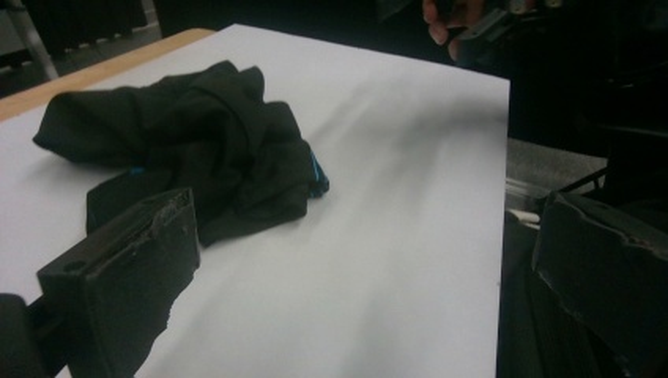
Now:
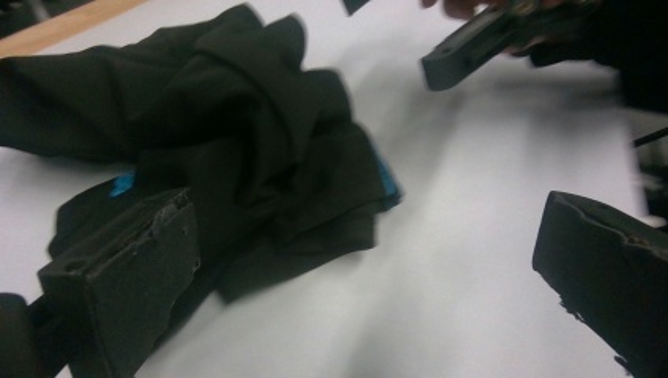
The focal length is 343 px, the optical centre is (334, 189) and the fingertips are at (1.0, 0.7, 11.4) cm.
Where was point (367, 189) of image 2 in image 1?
[302, 175]
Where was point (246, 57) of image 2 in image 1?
[222, 90]
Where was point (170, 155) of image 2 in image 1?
[170, 148]
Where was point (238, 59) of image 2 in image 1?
[217, 91]
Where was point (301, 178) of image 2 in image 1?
[258, 170]
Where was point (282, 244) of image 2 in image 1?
[242, 211]
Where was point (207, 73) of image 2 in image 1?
[197, 99]
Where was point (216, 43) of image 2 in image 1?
[204, 82]
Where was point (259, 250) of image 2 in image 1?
[226, 215]
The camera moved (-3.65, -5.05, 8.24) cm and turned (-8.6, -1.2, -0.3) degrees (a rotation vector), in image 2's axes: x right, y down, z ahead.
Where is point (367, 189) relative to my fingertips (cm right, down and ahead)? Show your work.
Same point in image 1: (302, 175)
Lens distortion: small
Corrected for the turn = (302, 175) rotated by (8.6, 1.2, 0.3) degrees = (309, 123)
Disparity in y = 123 - 189 = -66 px
Pixels from centre = 123 - 189 = -66 px
Depth = (focal length × move down - pixels from centre × move ahead) / disparity = (343 × (-5.05) - (-66) × 8.24) / (-66) = (-1732.15 - (-543.84)) / (-66) = -1188.31 / (-66) = 18.0 cm
Right of the camera = (x - centre x) × depth / focal length = (367 - 334) × 18.0 / 343 = 1.7 cm
Down from the camera = (y - centre y) × depth / focal length = (189 - 189) × 18.0 / 343 = 0.0 cm
Offset = (right, down, depth) - fingertips = (1.7, 0.0, 18.0) - (1.0, 0.7, 11.4) = (0.7, -0.7, 6.6) cm
Would the fingertips close on that exact spot? no
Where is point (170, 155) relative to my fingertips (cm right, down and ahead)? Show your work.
Same point in image 1: (170, 148)
Lens distortion: small
Corrected for the turn = (170, 148) rotated by (8.6, 1.2, 0.3) degrees = (174, 94)
Disparity in y = 94 - 155 = -61 px
Pixels from centre = 94 - 189 = -95 px
Depth = (focal length × move down - pixels from centre × move ahead) / disparity = (343 × (-5.05) - (-95) × 8.24) / (-61) = (-1732.15 - (-782.8)) / (-61) = -949.35 / (-61) = 15.6 cm
Right of the camera = (x - centre x) × depth / focal length = (170 - 334) × 15.6 / 343 = -7.5 cm
Down from the camera = (y - centre y) × depth / focal length = (155 - 189) × 15.6 / 343 = -1.5 cm
Offset = (right, down, depth) - fingertips = (-7.5, -1.5, 15.6) - (1.0, 0.7, 11.4) = (-8.5, -2.2, 4.2) cm
Would the fingertips close on that exact spot? no
